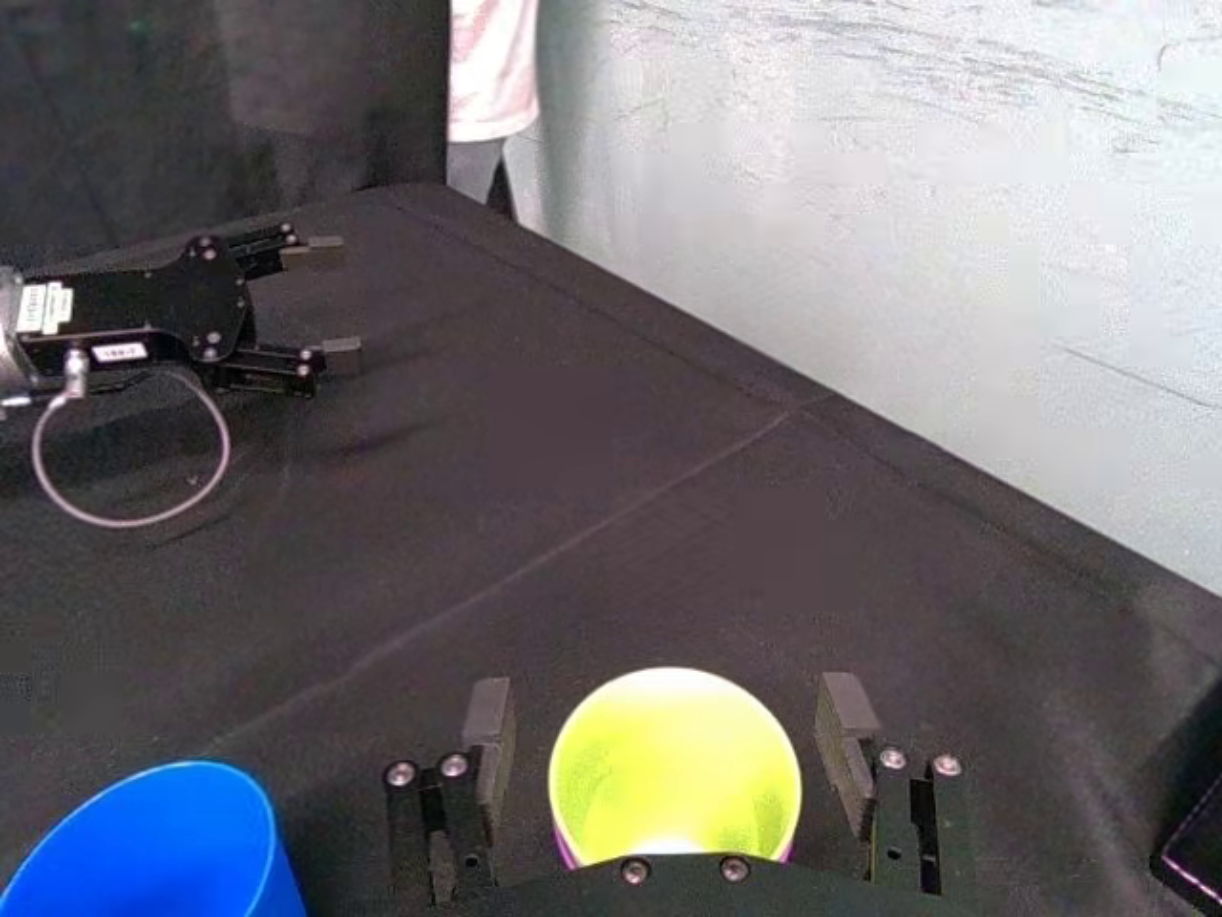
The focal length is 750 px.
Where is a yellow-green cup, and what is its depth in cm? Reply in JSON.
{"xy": [673, 763], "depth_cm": 24.5}
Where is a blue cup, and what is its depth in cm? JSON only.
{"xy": [180, 839], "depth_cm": 22.2}
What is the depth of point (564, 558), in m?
0.38
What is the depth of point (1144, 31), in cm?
50.1
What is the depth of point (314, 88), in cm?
73.8
